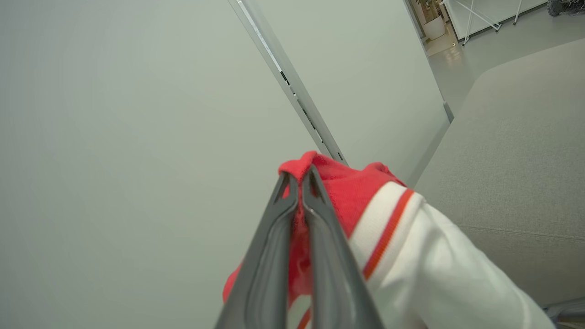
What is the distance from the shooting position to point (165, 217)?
1.626 feet

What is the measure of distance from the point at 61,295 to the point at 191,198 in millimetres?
287

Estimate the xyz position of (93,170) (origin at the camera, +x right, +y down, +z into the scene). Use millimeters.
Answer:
(-390, 26, 424)

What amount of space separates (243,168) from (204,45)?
33.7cm

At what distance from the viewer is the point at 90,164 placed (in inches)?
16.59

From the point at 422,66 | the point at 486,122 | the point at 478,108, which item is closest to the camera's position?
the point at 486,122

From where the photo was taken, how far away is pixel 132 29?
1.570 feet

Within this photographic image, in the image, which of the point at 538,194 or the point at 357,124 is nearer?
the point at 538,194

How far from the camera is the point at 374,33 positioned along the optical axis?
1038mm

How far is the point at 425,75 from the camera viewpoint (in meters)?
1.28

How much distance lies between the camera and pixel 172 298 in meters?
0.49

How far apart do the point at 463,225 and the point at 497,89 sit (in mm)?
712

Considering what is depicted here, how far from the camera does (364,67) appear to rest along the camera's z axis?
96.9 cm

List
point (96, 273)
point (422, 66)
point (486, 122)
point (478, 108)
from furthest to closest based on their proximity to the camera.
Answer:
point (422, 66)
point (478, 108)
point (486, 122)
point (96, 273)

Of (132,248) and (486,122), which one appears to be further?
(486,122)

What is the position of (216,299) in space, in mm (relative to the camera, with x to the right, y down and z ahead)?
(-187, 353, 544)

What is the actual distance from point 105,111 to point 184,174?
0.661 feet

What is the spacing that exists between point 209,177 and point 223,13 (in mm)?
457

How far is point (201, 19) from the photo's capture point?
574 millimetres

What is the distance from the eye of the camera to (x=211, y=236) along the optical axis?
0.55m

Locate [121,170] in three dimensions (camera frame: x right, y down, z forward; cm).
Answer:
(-35.2, 2.6, 45.1)

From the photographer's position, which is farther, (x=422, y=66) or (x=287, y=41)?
(x=422, y=66)

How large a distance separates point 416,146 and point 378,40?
0.56 metres
